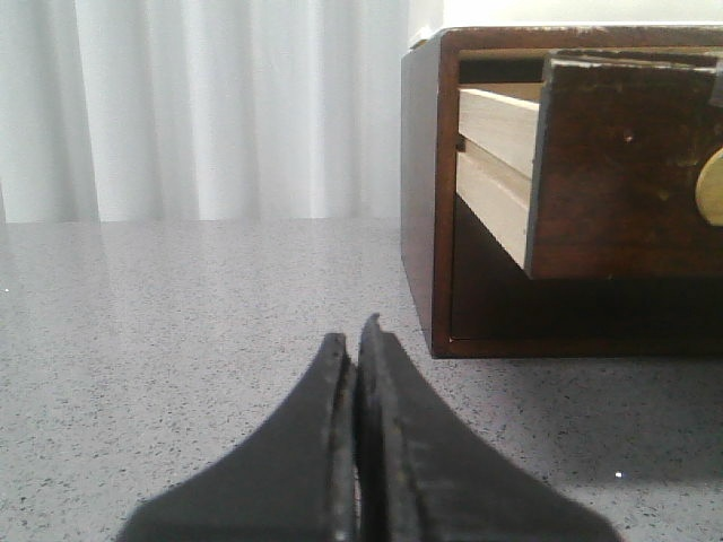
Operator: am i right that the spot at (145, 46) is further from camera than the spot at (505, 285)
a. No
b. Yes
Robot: b
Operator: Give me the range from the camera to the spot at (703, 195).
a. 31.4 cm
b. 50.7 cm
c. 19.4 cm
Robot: c
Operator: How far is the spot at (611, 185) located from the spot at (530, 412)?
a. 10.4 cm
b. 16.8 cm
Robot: b
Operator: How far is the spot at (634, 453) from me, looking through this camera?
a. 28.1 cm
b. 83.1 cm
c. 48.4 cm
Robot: a
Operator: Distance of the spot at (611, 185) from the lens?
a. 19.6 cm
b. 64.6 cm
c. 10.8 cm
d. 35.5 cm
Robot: a
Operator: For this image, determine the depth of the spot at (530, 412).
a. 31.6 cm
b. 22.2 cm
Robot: a
